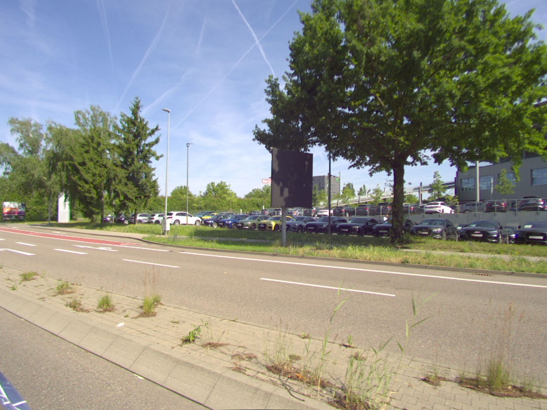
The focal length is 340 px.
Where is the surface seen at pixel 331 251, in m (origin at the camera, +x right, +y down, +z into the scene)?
(2.52, 1.99, 15.06)

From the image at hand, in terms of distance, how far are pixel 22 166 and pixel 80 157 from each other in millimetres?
27379

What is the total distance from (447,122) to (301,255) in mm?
8133

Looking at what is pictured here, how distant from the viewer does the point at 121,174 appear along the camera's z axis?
113 feet

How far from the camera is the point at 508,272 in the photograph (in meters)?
10.2

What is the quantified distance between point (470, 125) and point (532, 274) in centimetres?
618

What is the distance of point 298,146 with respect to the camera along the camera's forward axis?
18578 mm

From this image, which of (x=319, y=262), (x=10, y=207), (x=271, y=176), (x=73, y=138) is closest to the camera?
(x=319, y=262)

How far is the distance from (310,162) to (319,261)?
575cm

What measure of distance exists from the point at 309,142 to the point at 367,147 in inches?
130

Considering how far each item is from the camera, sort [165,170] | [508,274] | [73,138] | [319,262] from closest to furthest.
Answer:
[508,274] → [319,262] → [165,170] → [73,138]

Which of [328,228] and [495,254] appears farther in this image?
[328,228]

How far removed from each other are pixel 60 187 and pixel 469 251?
147 ft

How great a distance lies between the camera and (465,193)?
267 ft

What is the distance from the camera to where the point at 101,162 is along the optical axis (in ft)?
132

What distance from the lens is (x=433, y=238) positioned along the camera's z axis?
17860 mm

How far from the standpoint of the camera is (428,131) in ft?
48.7

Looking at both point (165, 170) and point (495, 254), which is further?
point (165, 170)

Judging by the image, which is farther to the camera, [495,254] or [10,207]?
[10,207]

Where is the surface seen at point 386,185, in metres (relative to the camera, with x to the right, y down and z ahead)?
(6.19, -1.03, 18.93)

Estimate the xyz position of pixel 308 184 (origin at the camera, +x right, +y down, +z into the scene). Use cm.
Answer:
(175, -100, 1697)

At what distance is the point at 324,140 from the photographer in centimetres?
1838

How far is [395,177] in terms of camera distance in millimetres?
18526
